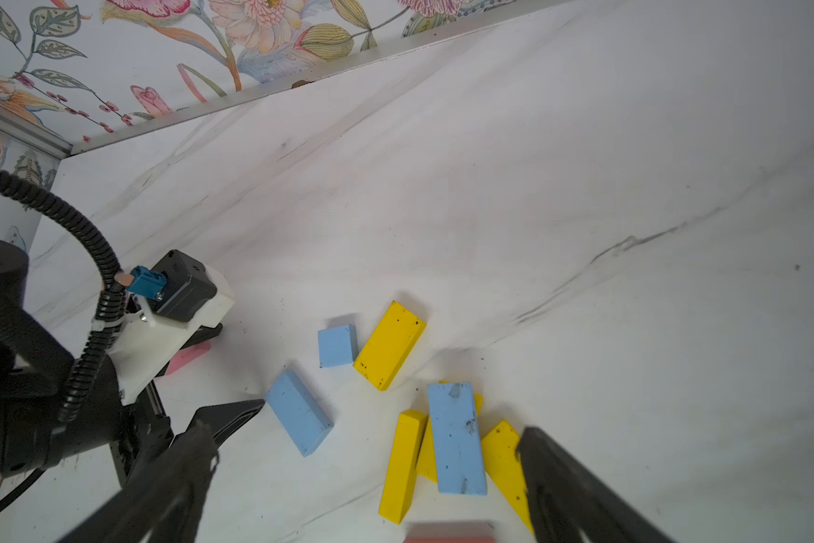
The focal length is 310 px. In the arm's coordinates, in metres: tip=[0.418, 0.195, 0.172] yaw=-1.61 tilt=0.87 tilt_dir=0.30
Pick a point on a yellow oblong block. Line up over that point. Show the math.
Yellow oblong block: at (499, 442)
Where the gripper would land: (435, 417)
Gap right in the image ≈ 0.038 m
Gap up in the image ≈ -0.014 m
Image right, in the arm's axes = (cos(yaw), sin(yaw)) = (cos(-1.61), sin(-1.61)) = (-0.039, -0.999)
Image up, in the arm's axes = (-sin(yaw), cos(yaw)) = (0.999, -0.039)
Move = gap right · image right + gap up · image up = 0.038 · (-0.039, -0.999) + (-0.014) · (0.999, -0.039) = (-0.015, -0.037) m
Target = tip + move = (0.418, 0.195) + (-0.015, -0.037) = (0.403, 0.158) m
Distance to move = √((-0.015)² + (-0.037)²) = 0.040 m
Lined up before the move (within 0.02 m)? 0.040 ≥ 0.02, so no
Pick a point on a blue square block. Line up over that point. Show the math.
Blue square block: at (337, 341)
Where the gripper would land: (435, 417)
Gap right in the image ≈ -0.081 m
Gap up in the image ≈ 0.052 m
Image right, in the arm's axes = (cos(yaw), sin(yaw)) = (cos(-1.61), sin(-1.61)) = (-0.039, -0.999)
Image up, in the arm's axes = (-sin(yaw), cos(yaw)) = (0.999, -0.039)
Move = gap right · image right + gap up · image up = -0.081 · (-0.039, -0.999) + 0.052 · (0.999, -0.039) = (0.055, 0.079) m
Target = tip + move = (0.418, 0.195) + (0.055, 0.079) = (0.473, 0.274) m
Distance to move = √(0.055² + 0.079²) = 0.096 m
Lined up before the move (within 0.02 m)? 0.096 ≥ 0.02, so no
